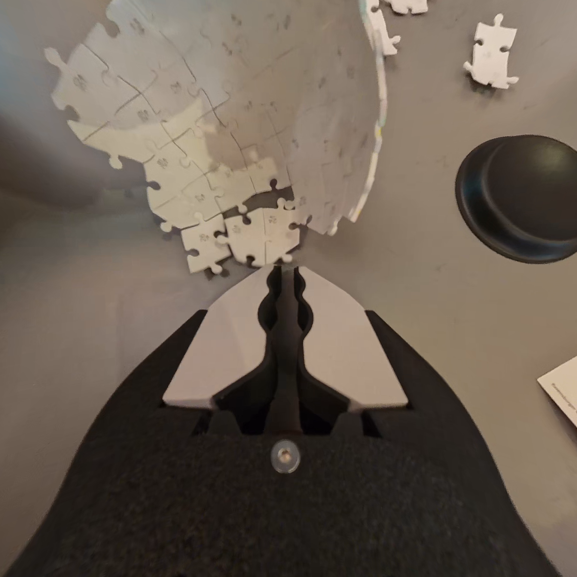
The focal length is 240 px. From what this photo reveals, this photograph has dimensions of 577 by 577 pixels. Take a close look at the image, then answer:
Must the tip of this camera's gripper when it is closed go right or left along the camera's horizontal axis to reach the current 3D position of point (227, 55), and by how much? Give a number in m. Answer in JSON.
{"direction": "left", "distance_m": 0.029}

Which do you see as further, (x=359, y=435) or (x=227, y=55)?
(x=227, y=55)

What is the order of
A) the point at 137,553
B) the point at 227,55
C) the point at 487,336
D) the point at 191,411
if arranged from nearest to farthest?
the point at 137,553 → the point at 191,411 → the point at 227,55 → the point at 487,336

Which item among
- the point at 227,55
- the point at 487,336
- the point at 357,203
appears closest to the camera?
the point at 357,203

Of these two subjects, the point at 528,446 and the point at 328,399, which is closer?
the point at 328,399

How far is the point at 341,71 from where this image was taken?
0.097m

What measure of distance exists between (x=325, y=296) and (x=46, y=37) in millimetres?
277

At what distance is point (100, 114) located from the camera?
0.114m

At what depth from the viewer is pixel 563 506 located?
128 mm

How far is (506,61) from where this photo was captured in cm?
17.9

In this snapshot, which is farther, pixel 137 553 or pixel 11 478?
pixel 11 478

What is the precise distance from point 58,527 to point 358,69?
0.146 metres

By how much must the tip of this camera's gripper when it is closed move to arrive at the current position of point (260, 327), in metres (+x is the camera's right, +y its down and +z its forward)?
(-0.009, 0.024, -0.057)

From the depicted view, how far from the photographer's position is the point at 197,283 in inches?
5.76

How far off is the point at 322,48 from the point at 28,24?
0.240 metres

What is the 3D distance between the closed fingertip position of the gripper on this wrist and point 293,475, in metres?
0.107

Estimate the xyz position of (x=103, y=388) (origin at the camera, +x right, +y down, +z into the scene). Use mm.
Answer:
(-102, 55, 133)

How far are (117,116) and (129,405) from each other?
0.135 metres

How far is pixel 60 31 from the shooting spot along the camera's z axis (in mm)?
178

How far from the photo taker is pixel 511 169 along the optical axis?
0.151 meters

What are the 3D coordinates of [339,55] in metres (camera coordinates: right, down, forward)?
(0.020, -0.091, 0.094)

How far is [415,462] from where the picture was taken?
0.159ft

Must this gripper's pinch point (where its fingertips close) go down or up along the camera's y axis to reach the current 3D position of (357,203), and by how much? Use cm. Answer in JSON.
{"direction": "up", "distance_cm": 2.3}

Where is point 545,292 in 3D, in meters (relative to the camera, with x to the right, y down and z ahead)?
(0.159, 0.002, 0.150)

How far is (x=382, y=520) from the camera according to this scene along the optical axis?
0.136ft

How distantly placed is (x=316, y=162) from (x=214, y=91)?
0.066m

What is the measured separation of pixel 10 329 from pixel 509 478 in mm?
288
